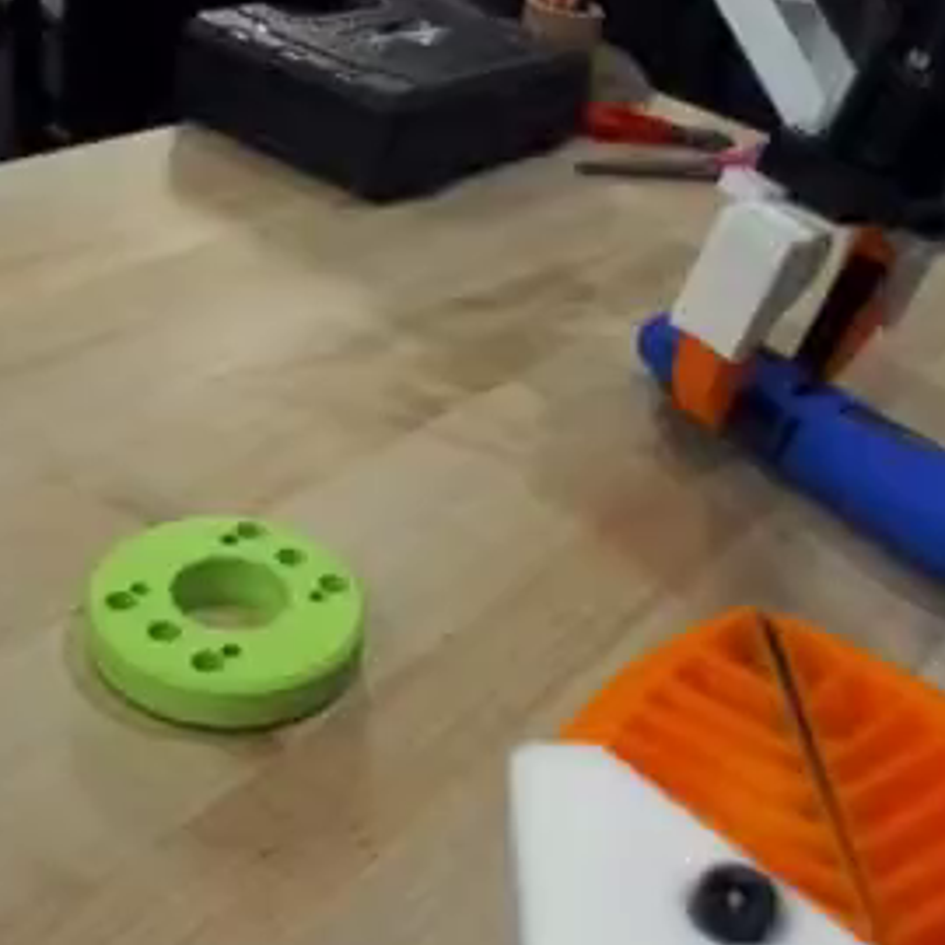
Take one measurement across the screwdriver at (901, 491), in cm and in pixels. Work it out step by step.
True size ≈ 4.5 cm
Opposite edges: (874, 537), (932, 441)
Size in the image = √((932 − 874)² + (537 − 441)²) = 112 px
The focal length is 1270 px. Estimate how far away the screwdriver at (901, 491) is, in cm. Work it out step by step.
Depth = focal length × true size ÷ size in the image = 1270 × 4.5 ÷ 112 = 51.0 cm
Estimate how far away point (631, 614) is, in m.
0.470
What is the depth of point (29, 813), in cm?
35.2
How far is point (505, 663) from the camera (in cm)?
43.7
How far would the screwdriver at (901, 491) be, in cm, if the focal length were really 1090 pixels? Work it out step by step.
Depth = focal length × true size ÷ size in the image = 1090 × 4.5 ÷ 112 = 43.8 cm
